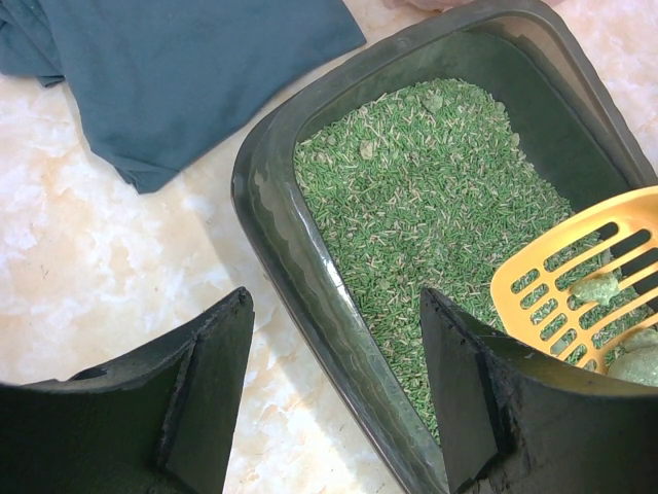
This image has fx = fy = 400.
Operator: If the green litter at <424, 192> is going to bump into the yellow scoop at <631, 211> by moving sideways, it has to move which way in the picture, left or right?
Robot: right
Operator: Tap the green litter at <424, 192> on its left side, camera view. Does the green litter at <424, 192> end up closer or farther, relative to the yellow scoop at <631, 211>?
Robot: closer
